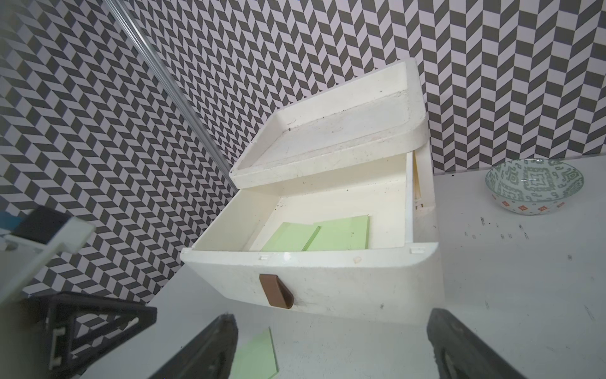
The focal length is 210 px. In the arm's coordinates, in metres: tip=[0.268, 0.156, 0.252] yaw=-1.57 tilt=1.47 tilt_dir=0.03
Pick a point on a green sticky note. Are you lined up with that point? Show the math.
Green sticky note: pixel (344, 233)
Spot straight below the gripper: below the picture
Gap right in the picture ~ 0.001 m
Gap up in the picture ~ 0.140 m
Picture right, in the arm's axes = (cos(yaw), sin(yaw)) = (cos(-1.57), sin(-1.57)) = (0.001, -1.000)
Picture up, in the arm's axes = (-sin(yaw), cos(yaw)) = (1.000, 0.001)
Move = gap right * picture right + gap up * picture up = 0.001 * (0.001, -1.000) + 0.140 * (1.000, 0.001) = (0.140, -0.001) m
Target = tip + move = (0.268, 0.156) + (0.140, -0.001) = (0.408, 0.155) m
Length of the move = sqrt(0.140**2 + (-0.001)**2) = 0.140 m
Lined up (within 0.02 m)? 0.140 >= 0.02, so no
